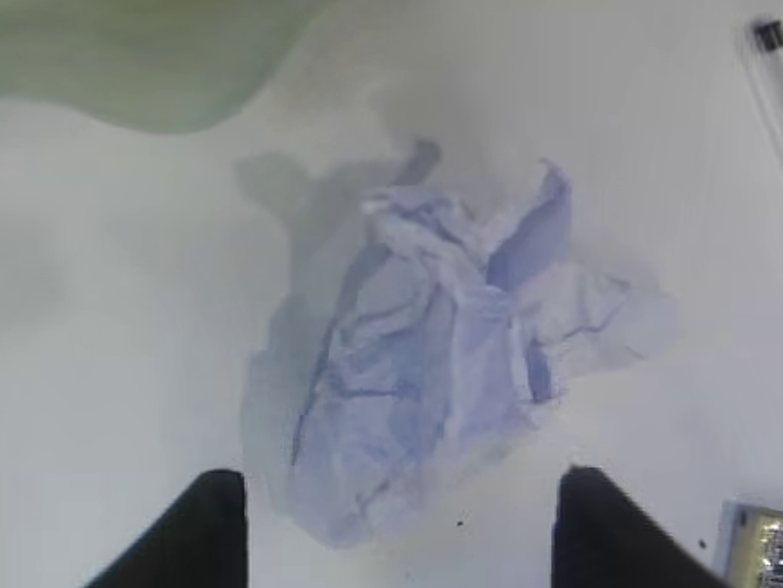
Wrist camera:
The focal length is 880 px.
[request] Looking through the gripper camera, what's the vertical distance between the gripper's aim line and the eraser?
[reply] 4.5 inches down.
[request] Where is the paper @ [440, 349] left-right relative to the gripper fingers, and how far?
[reply] 0.4 inches to the right.
[request] how far left or right do the fingers have to go to be in line with the eraser
[reply] 4.8 inches to the right.
